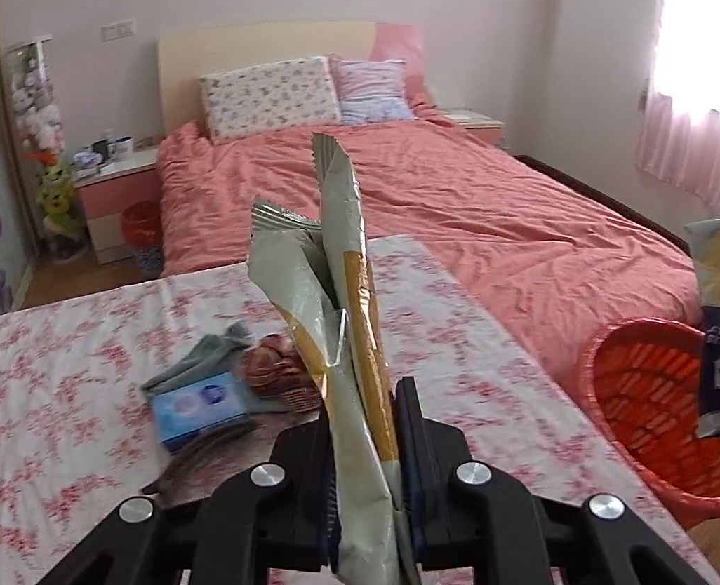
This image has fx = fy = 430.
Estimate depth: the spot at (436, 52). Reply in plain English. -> Along the camera's viewing axis, the spot at (436, 52) is 2.44 metres out.
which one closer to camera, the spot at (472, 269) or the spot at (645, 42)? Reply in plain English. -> Of the two, the spot at (472, 269) and the spot at (645, 42), the one nearest the camera is the spot at (472, 269).
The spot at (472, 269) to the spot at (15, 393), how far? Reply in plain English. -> Measured point to point, the spot at (472, 269) and the spot at (15, 393) are 0.94 metres apart.
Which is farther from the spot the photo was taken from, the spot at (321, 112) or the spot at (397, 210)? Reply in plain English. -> Looking at the spot at (321, 112) and the spot at (397, 210), the one further back is the spot at (321, 112).
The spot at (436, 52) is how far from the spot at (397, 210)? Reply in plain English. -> As the crow flies, the spot at (397, 210) to the spot at (436, 52) is 1.75 metres.
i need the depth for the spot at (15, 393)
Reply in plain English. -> From the lens, the spot at (15, 393) is about 0.33 metres away.
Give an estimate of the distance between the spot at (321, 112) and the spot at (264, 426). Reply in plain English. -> The vector from the spot at (321, 112) to the spot at (264, 426) has a length of 1.97 metres.
